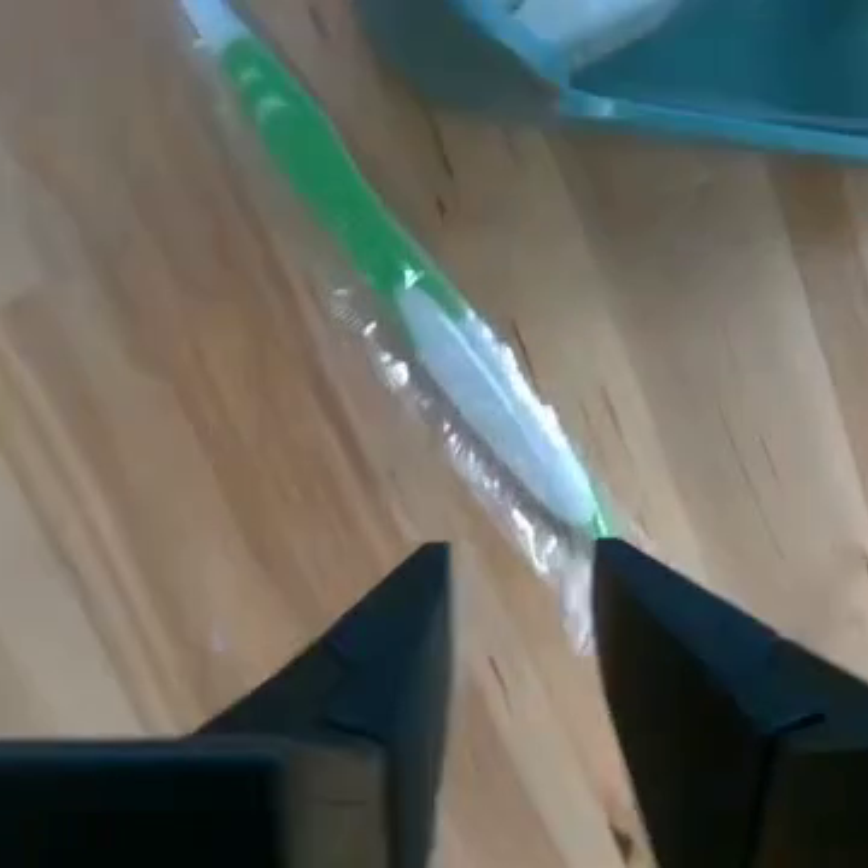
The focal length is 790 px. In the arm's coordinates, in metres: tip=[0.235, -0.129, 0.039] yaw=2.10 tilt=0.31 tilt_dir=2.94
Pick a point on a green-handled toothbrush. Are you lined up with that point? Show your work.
Green-handled toothbrush: pixel (478, 377)
Going straight down, the gripper lands at: (457, 489)
Offset right in the image ≈ 0.004 m
Offset up in the image ≈ 0.023 m
Image right, in the arm's axes = (cos(yaw), sin(yaw)) = (cos(2.10), sin(2.10)) = (-0.505, 0.863)
Image up, in the arm's axes = (-sin(yaw), cos(yaw)) = (-0.863, -0.505)
Move = offset right · image right + offset up · image up = 0.004 · (-0.505, 0.863) + 0.023 · (-0.863, -0.505) = (-0.022, -0.008) m
Goal = tip + move = (0.235, -0.129) + (-0.022, -0.008) = (0.213, -0.137) m
Distance to move = √((-0.022)² + (-0.008)²) = 0.023 m
Lined up (within 0.02 m)? 0.023 ≥ 0.02, so no
